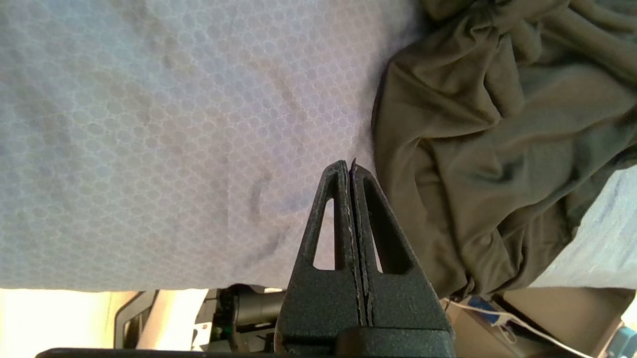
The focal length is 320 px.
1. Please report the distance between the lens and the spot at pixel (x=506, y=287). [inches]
17.4in
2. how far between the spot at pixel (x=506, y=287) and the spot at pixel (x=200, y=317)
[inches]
22.4in
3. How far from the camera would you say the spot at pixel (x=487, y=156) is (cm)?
27.4cm
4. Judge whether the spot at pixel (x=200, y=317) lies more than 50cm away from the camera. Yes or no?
yes
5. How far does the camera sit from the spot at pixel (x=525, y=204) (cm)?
30.2cm
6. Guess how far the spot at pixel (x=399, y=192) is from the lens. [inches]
10.0in
